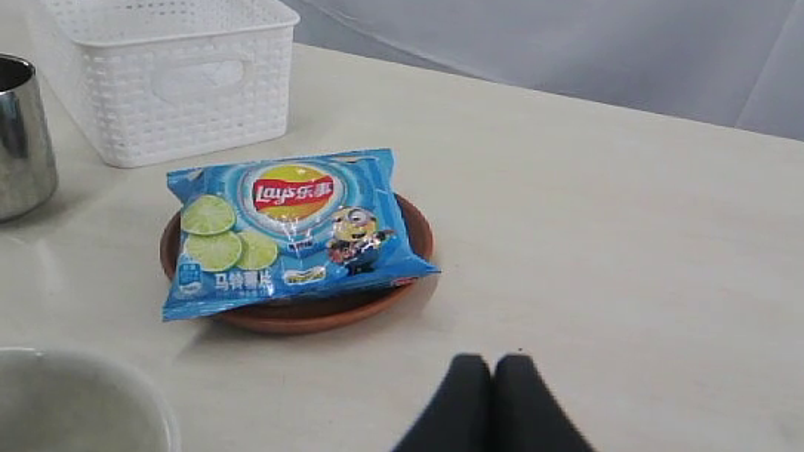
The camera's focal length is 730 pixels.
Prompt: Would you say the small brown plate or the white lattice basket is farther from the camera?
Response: The white lattice basket.

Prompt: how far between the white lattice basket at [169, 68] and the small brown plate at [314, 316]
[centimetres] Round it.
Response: 21 cm.

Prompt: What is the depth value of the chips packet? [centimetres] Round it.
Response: 39 cm.

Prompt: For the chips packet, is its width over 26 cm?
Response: Nope.

